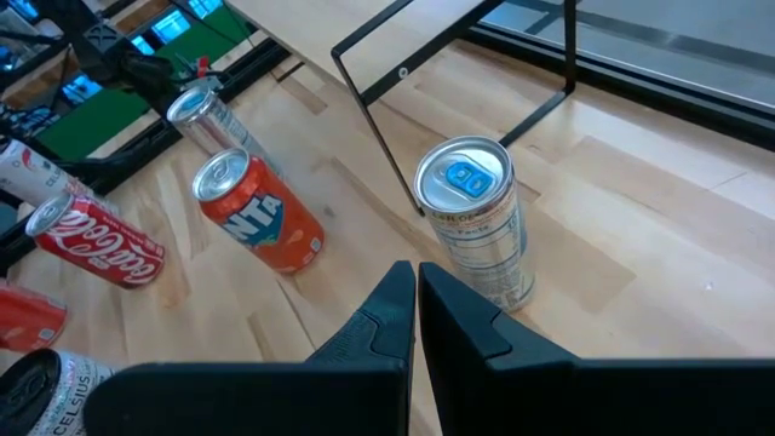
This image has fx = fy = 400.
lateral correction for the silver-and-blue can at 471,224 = right
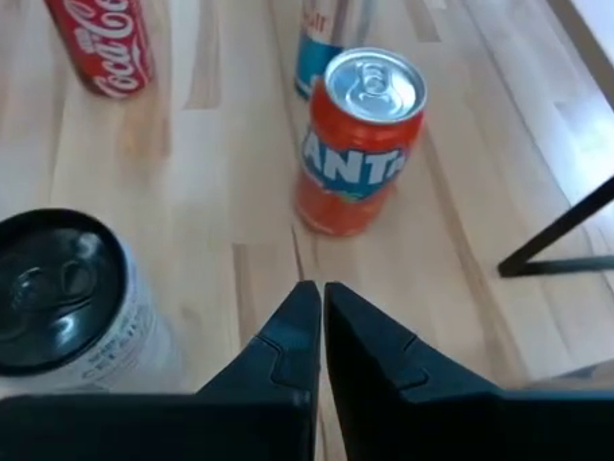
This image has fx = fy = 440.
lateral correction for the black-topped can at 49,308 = left
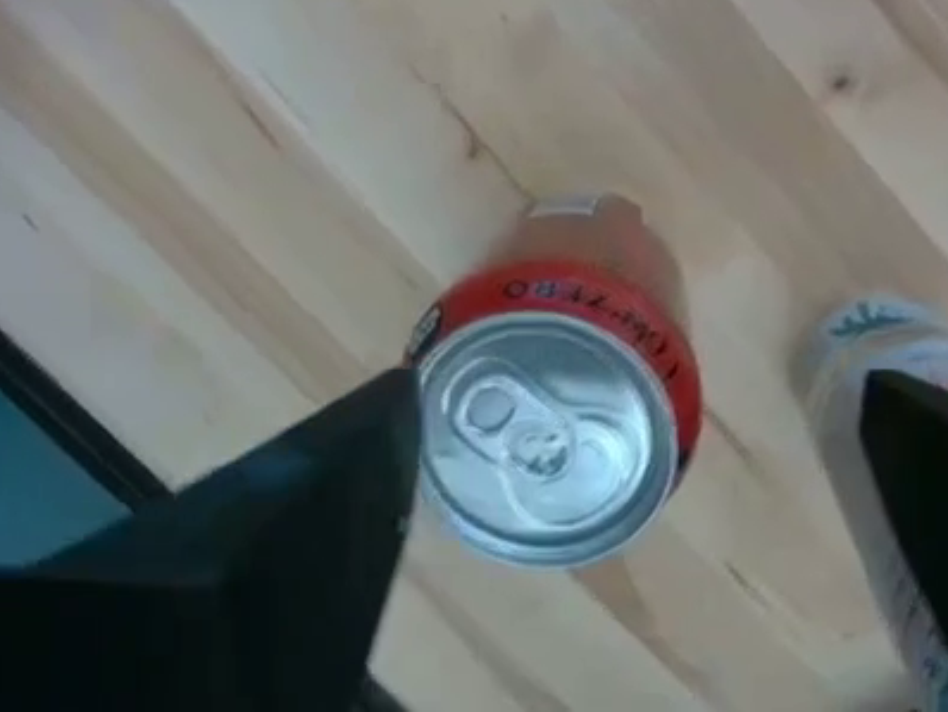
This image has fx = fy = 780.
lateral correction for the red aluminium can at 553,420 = left
